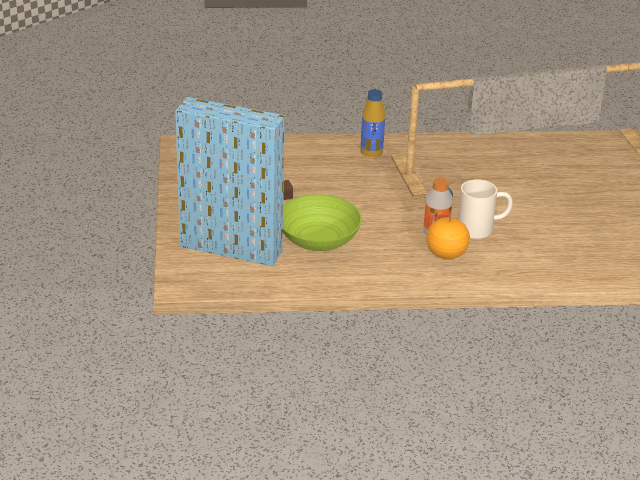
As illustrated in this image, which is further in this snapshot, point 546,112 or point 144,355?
point 144,355

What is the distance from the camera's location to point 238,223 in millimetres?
2608

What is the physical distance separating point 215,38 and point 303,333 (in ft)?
5.76

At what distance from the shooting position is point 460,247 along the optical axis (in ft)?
8.65

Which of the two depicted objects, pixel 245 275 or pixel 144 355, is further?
pixel 144 355

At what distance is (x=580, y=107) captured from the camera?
9.513 ft

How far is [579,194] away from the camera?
9.442 ft

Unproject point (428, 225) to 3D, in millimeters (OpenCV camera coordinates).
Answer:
(210, -28, 2723)

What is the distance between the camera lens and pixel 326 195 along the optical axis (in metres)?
2.75

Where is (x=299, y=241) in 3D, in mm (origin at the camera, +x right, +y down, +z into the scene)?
(-38, 3, 2637)

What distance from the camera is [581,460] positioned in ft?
11.15

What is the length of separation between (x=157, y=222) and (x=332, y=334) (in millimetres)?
1116

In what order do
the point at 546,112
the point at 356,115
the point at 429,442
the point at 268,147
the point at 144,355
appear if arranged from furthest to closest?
the point at 356,115, the point at 144,355, the point at 429,442, the point at 546,112, the point at 268,147

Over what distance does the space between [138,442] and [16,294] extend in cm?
70.1

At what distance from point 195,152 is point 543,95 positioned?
2.503ft

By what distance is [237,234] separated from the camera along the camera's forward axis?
8.607 feet

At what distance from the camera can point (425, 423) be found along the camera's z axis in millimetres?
3490
